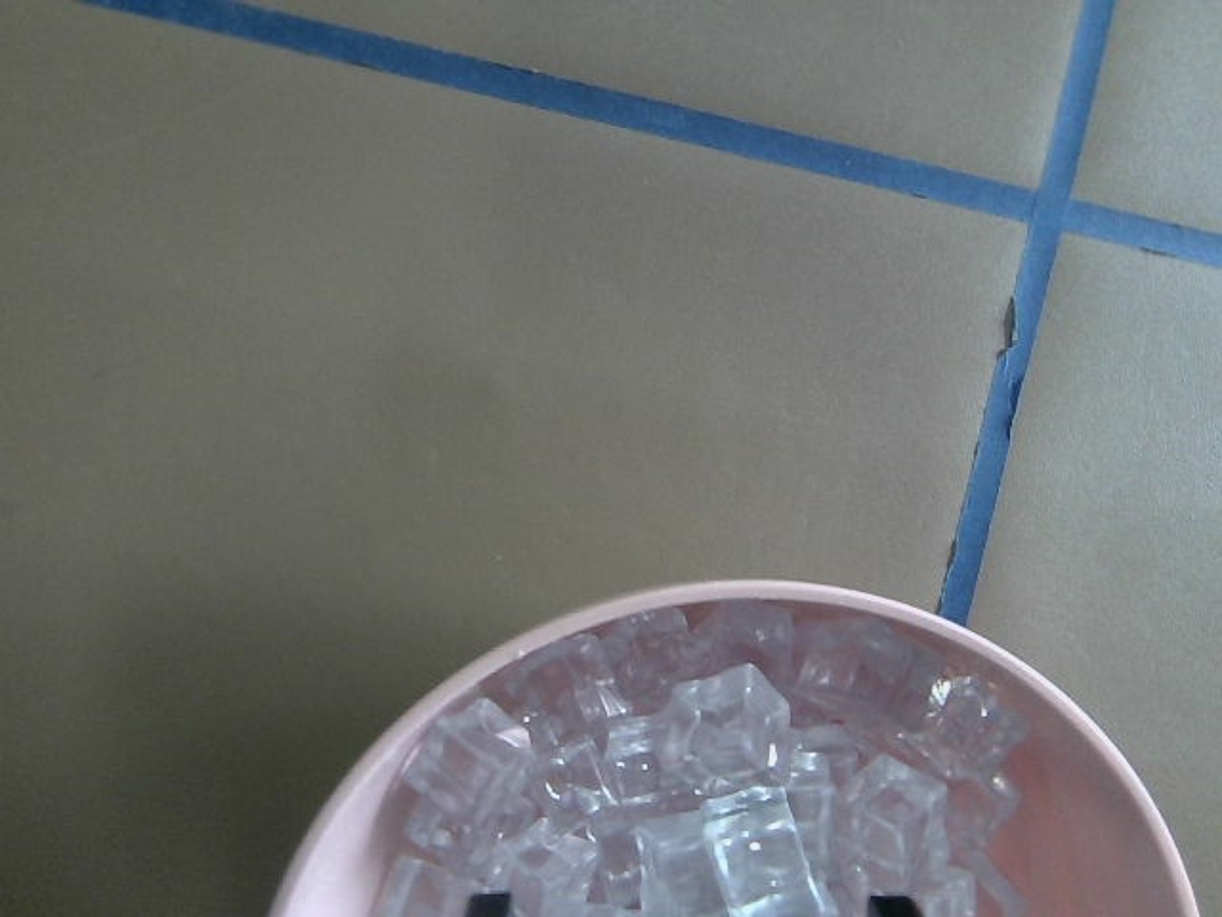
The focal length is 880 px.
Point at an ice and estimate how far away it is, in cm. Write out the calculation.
Location: (736, 744)
Opposite edges: (669, 732), (788, 727)
Apparent size = sqrt((788 - 669)^2 + (732 - 727)^2) = 119 px
Real size: about 2.9 cm
Depth = focal length * real size / apparent size = 880 * 2.9 / 119 = 21.4 cm
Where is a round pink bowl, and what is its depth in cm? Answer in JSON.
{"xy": [1089, 849], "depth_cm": 20.8}
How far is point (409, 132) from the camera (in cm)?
26.5
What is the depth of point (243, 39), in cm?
26.2
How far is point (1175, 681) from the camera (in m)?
0.287
